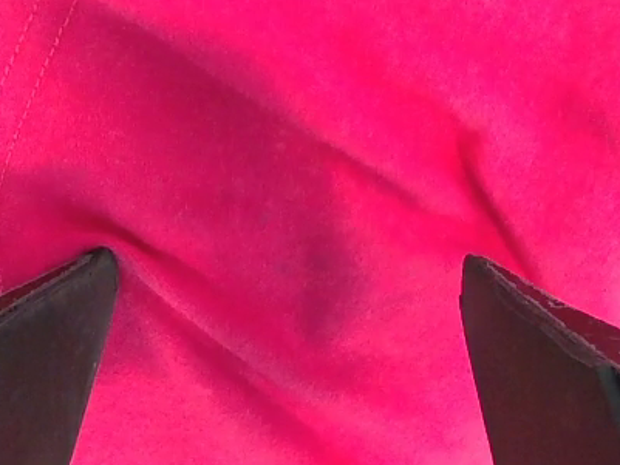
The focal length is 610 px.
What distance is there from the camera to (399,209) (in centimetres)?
15.6

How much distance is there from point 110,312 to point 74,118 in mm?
49

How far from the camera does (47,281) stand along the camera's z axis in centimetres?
12.0

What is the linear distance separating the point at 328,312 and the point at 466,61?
0.237ft

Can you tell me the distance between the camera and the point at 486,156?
5.97 inches

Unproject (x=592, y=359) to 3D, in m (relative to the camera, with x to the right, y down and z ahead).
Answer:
(0.039, 0.018, 0.085)

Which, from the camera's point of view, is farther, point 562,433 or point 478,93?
point 478,93

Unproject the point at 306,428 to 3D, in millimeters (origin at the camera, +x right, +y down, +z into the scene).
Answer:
(-1, 55, 174)

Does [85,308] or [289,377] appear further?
[289,377]

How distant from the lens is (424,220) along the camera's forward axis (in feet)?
0.519

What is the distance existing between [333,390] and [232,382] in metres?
0.028

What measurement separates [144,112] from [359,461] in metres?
0.117

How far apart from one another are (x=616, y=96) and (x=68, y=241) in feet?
0.454

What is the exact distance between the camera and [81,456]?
0.533 ft

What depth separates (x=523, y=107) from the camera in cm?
15.0

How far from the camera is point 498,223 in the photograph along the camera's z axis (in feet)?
0.527

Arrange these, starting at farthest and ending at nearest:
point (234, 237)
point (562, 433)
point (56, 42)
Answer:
point (234, 237) → point (56, 42) → point (562, 433)

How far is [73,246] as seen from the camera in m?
0.143

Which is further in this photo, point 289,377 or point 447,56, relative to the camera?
point 289,377

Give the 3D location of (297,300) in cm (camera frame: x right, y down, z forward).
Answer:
(-0.3, 1.7, 15.8)

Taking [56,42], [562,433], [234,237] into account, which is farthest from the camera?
[234,237]

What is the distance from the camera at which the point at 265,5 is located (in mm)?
129

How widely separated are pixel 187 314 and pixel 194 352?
11 mm
